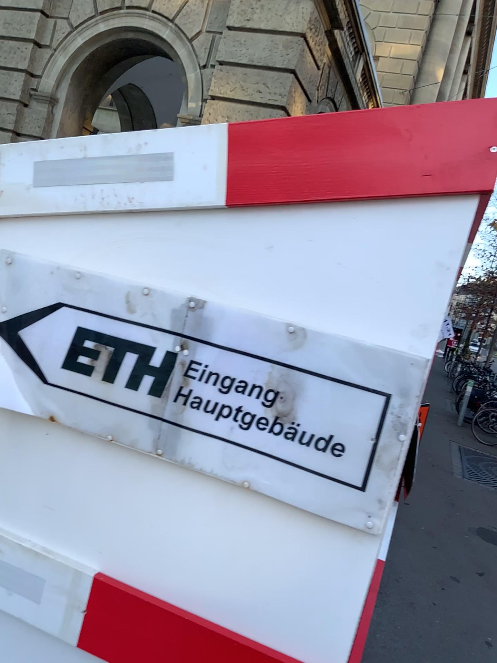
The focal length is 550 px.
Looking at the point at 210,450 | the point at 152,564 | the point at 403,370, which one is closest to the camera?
the point at 403,370

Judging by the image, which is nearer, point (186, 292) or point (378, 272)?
point (378, 272)

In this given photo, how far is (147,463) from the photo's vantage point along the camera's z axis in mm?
1033

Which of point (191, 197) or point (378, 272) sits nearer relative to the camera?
point (378, 272)

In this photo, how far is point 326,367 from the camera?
0.90 metres

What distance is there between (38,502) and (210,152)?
0.76 meters

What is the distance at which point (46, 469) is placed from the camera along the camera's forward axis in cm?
110

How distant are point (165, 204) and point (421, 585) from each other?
12.1ft

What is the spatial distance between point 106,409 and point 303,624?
512 millimetres

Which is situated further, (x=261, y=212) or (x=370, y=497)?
(x=261, y=212)

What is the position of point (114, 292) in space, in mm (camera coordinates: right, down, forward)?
(-244, -58, 1002)

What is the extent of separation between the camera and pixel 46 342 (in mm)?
1057

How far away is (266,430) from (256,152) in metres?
0.48

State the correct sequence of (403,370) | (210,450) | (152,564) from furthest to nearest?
(152,564)
(210,450)
(403,370)

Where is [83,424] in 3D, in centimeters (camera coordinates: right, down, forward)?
(-31, 19, 104)

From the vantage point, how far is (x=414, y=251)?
907 millimetres

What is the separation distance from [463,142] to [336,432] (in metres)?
0.50

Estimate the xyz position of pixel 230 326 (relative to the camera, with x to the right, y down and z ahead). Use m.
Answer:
(-0.03, 0.00, 0.95)

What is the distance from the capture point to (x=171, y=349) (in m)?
0.98

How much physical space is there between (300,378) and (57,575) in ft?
2.07

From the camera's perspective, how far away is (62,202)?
3.50 ft

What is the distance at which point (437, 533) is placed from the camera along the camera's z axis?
4723 mm

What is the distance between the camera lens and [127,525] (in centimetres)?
105
